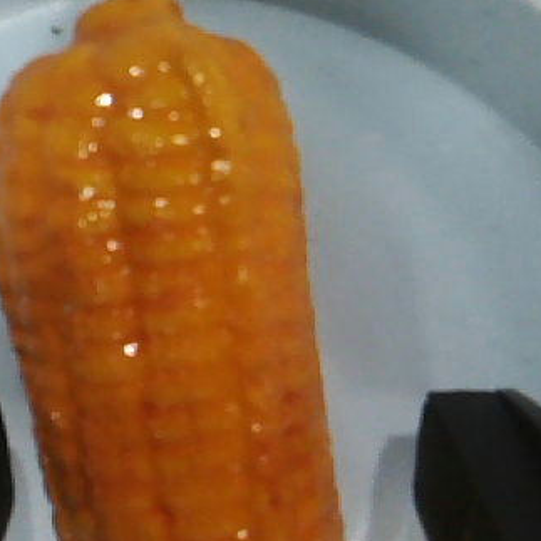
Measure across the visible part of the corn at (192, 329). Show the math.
Actual size ~ 3.9 cm
Edges: (16, 352), (312, 314)
Apparent size = sqrt((312 - 16)**2 + (352 - 314)**2) = 298 px
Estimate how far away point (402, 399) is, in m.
0.138
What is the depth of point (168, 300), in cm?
9.8
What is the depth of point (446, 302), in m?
0.137
